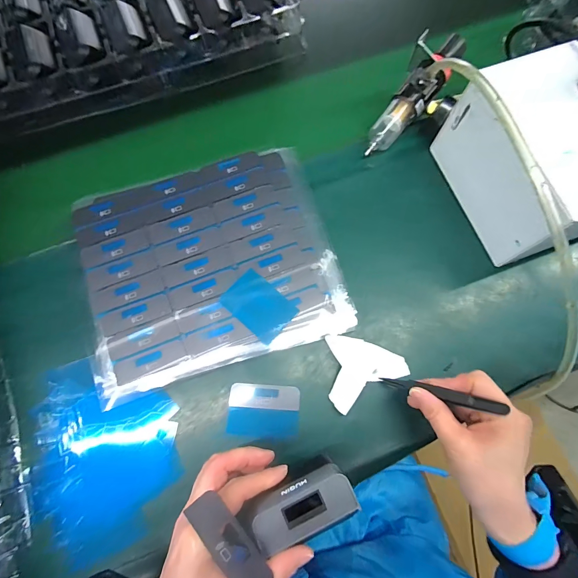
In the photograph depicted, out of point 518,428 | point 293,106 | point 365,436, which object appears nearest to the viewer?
point 518,428

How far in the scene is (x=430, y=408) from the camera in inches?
10.44

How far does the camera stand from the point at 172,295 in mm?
330

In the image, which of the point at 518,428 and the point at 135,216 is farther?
the point at 135,216

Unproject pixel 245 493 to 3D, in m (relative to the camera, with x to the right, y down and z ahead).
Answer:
(-0.031, 0.145, 0.210)

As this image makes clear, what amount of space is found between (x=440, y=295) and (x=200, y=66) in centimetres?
42.8

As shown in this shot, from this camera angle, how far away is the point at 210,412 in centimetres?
31.2

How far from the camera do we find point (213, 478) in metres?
0.221

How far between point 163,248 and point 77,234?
9.3 centimetres

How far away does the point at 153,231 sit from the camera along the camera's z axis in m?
0.353

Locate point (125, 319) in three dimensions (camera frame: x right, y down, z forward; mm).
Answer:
(-167, 33, 319)

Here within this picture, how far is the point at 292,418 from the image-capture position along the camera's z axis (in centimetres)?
31.0

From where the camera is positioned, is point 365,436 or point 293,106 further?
point 293,106

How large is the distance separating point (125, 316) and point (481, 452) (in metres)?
0.339

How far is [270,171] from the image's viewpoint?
38.1 cm

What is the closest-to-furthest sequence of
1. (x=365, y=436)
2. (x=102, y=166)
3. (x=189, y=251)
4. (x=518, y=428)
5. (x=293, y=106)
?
(x=518, y=428) → (x=365, y=436) → (x=189, y=251) → (x=102, y=166) → (x=293, y=106)

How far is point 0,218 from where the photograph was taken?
14.63 inches

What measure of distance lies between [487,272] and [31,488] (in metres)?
0.525

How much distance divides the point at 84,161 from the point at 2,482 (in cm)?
37.7

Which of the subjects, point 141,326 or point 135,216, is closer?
point 141,326

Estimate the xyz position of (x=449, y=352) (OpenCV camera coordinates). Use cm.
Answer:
(17.5, 7.1, 34.2)

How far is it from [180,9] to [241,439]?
0.530 metres

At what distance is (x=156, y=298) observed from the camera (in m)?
0.329
